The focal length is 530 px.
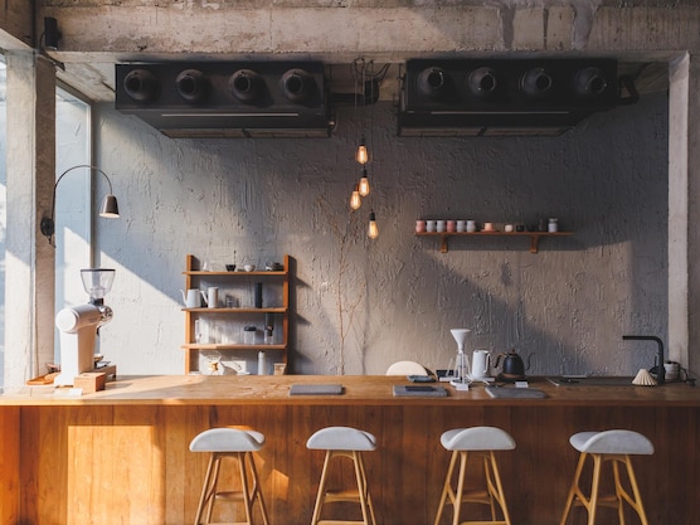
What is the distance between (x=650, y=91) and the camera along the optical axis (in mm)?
5144

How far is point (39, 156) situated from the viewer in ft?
12.0

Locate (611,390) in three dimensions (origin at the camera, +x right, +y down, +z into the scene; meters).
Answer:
(1.62, 0.80, 3.28)

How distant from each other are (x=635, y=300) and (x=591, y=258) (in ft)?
1.95

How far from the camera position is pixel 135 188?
17.7 ft

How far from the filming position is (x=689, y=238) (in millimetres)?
3611

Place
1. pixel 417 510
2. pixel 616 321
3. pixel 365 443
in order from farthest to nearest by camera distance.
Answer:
1. pixel 616 321
2. pixel 417 510
3. pixel 365 443

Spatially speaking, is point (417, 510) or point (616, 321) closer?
point (417, 510)

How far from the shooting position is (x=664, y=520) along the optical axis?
329cm

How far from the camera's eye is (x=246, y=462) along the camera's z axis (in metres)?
3.31

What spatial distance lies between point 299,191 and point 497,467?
324 cm

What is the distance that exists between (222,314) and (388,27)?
314 centimetres

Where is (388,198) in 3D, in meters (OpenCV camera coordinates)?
(0.39, -0.65, 5.33)

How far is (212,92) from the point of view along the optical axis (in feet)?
12.5

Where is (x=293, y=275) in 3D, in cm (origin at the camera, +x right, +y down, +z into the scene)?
(-56, 13, 536)

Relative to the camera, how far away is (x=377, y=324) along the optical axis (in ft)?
17.5

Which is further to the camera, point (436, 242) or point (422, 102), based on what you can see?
point (436, 242)

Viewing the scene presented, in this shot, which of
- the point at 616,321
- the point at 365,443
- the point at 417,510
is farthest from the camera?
the point at 616,321

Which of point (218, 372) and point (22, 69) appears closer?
point (22, 69)

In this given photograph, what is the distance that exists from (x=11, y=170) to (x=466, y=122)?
3277mm

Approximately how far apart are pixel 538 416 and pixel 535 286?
2216 millimetres

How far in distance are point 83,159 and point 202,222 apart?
1.32 m

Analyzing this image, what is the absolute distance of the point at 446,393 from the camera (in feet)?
10.6
